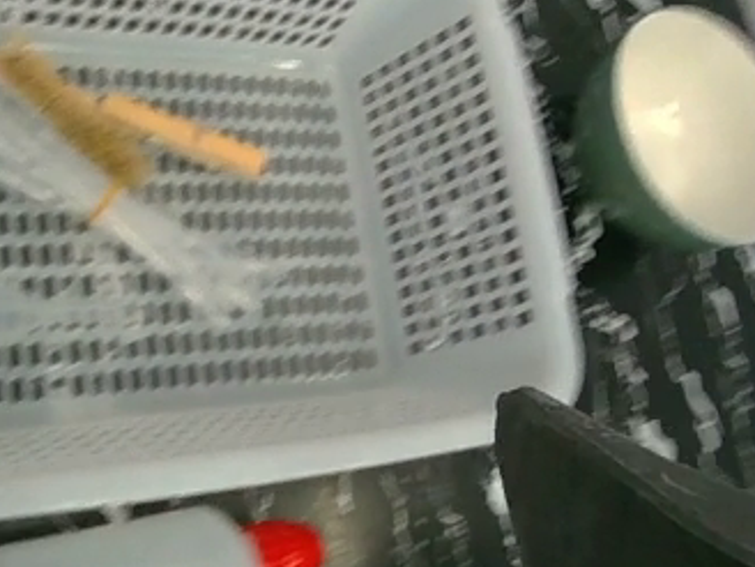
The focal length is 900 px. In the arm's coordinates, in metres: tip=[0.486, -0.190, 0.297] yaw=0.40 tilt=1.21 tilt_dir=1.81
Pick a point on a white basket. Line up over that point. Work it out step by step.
White basket: pixel (325, 26)
Going straight down, the gripper lands at: (37, 491)
Gap right in the picture: about 0.149 m
Gap up in the picture: about 0.264 m
Picture right, in the arm's axes = (cos(yaw), sin(yaw)) = (cos(0.40), sin(0.40)) = (0.921, 0.389)
Picture up, in the arm's axes = (-sin(yaw), cos(yaw)) = (-0.389, 0.921)
Move = gap right * picture right + gap up * picture up = 0.149 * (0.921, 0.389) + 0.264 * (-0.389, 0.921) = (0.035, 0.301) m
Target = tip + move = (0.486, -0.190) + (0.035, 0.301) = (0.521, 0.111) m
Distance to move = sqrt(0.035^2 + 0.301^2) = 0.303 m
Lined up before moving (within 0.02 m)? 0.303 >= 0.02, so no
